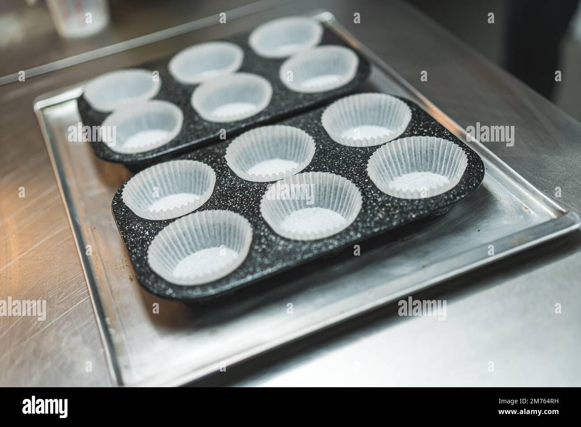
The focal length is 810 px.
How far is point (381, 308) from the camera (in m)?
0.521
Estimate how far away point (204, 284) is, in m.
0.515
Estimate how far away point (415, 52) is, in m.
0.753
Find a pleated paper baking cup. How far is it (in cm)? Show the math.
Location: (201, 247)
Edges: (149, 264), (251, 230)
Apparent size = √((251 − 149)² + (264 − 230)²) = 108 px
Actual size ≈ 7.4 cm
Depth = focal length × actual size ÷ apparent size = 810 × 7.4 ÷ 108 = 55.5 cm
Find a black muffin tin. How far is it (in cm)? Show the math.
Location: (274, 244)
Edges: (129, 253), (477, 156)
Apparent size = √((477 − 129)² + (253 − 156)²) = 361 px
Actual size ≈ 24.5 cm
Depth = focal length × actual size ÷ apparent size = 810 × 24.5 ÷ 361 = 55.0 cm
